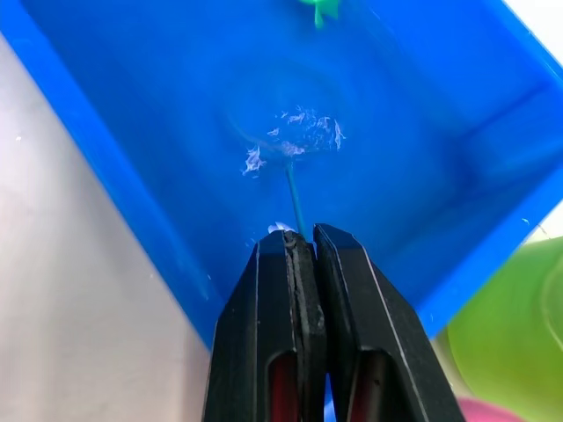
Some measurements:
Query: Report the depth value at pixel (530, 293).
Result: About 6.2 inches from the camera.
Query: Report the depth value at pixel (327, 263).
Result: About 2.8 inches from the camera.
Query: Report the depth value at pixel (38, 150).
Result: About 7.1 inches from the camera.
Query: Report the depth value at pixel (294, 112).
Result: About 7.6 inches from the camera.
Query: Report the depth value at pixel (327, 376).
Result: About 2.6 inches from the camera.
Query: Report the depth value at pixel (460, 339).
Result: About 7.7 inches from the camera.
